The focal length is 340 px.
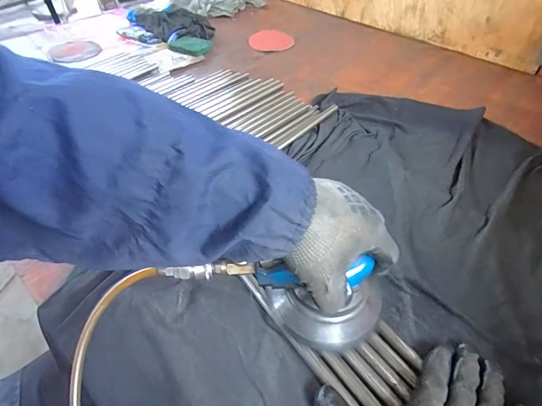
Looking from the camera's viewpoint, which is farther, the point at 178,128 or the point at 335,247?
the point at 335,247

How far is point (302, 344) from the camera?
32.3 cm

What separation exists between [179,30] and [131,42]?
0.450 ft

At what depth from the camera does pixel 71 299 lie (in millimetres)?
378

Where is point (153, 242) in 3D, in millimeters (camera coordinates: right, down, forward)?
(-83, 28, 241)

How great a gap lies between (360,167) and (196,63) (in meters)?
0.507

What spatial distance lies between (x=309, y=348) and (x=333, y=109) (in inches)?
16.74

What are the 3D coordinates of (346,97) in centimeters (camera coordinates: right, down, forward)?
(14.9, -20.9, 67.0)

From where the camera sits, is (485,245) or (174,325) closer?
(174,325)

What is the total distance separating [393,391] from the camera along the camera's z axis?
30.1 centimetres

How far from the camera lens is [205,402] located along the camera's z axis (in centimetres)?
29.8

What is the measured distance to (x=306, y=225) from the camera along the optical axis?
232 millimetres

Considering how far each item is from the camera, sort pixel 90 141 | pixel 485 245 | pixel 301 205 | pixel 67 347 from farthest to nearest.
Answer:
pixel 485 245
pixel 67 347
pixel 301 205
pixel 90 141

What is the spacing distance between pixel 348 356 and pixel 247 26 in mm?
898

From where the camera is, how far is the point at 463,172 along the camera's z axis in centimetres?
50.9

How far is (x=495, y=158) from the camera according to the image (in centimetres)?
52.7

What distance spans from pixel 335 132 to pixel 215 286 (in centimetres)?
34.0

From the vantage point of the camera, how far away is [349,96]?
674mm

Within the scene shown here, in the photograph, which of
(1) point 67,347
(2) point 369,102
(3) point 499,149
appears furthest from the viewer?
(2) point 369,102

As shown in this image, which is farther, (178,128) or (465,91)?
(465,91)

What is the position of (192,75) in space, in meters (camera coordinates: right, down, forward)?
(-0.176, -0.286, 0.762)

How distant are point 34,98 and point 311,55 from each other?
734 mm

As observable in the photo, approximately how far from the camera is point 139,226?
0.231 meters
